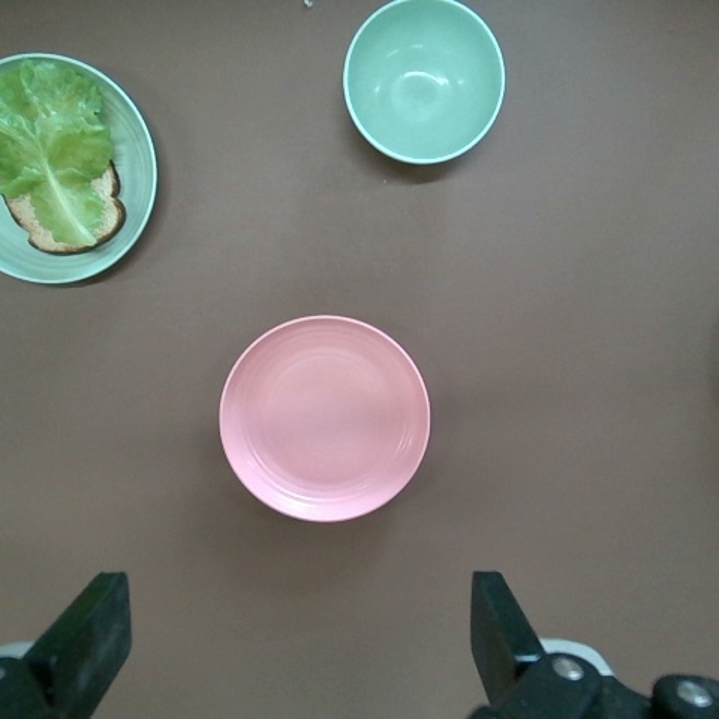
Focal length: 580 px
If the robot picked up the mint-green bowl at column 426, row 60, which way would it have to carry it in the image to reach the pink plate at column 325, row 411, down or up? Down
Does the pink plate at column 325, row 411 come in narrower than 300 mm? Yes
